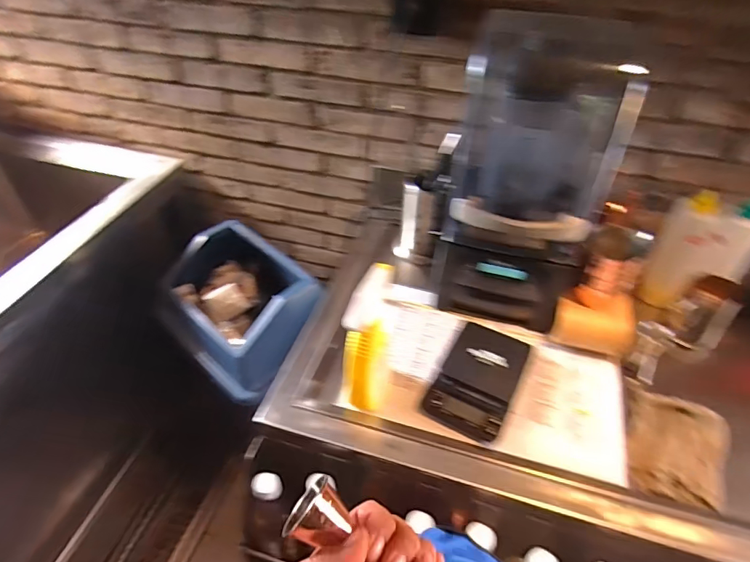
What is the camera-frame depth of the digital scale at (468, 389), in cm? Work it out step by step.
Opposite edges: (496, 331), (454, 430)
Real span across the line of sight: about 17.0 cm
Apparent span = sqrt((496 - 454)^2 + (430 - 331)^2) = 108 px
Focal length: about 470 px
Distance = focal length * real span / apparent span = 470 * 17.0 / 108 = 74.0 cm
